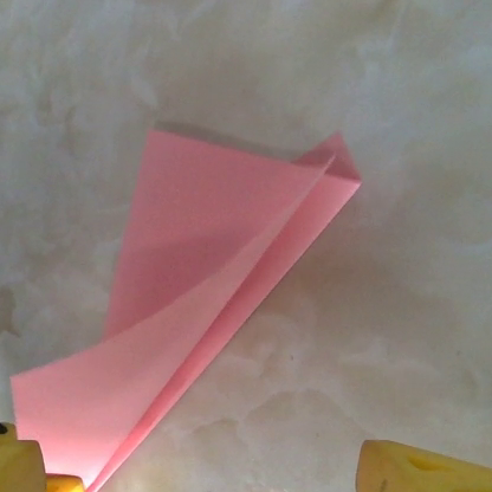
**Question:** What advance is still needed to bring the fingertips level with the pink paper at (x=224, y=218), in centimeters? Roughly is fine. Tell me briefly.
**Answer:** 8 centimetres ahead.

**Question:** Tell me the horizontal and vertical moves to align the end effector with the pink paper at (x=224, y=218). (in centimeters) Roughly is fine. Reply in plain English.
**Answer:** Needs 1 centimetre to the right and 3 centimetres up to point at the pink paper at (x=224, y=218).

